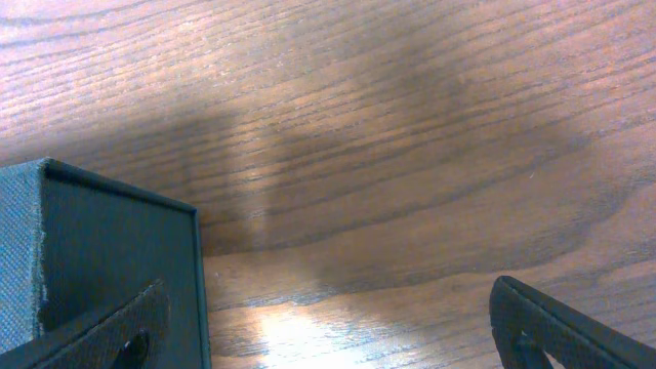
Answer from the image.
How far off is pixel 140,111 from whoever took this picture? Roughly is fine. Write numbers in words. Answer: eighteen centimetres
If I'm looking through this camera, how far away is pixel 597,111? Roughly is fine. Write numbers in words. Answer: fifteen centimetres
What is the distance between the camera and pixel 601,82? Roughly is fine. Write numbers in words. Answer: fifteen centimetres
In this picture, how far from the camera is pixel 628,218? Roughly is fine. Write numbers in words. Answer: fourteen centimetres
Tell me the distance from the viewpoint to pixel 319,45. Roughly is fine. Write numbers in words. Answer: eighteen centimetres
